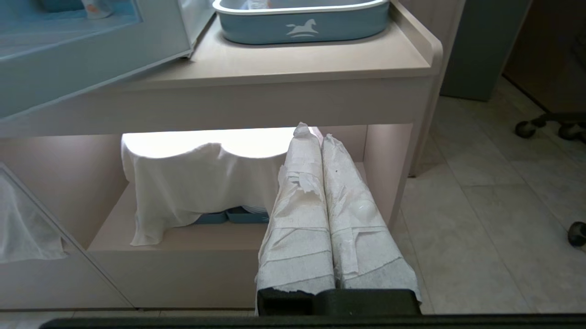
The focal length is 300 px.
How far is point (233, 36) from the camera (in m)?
0.558
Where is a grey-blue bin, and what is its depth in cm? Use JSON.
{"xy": [300, 21], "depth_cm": 52.5}
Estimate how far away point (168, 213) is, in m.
0.814
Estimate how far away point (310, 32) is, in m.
0.537
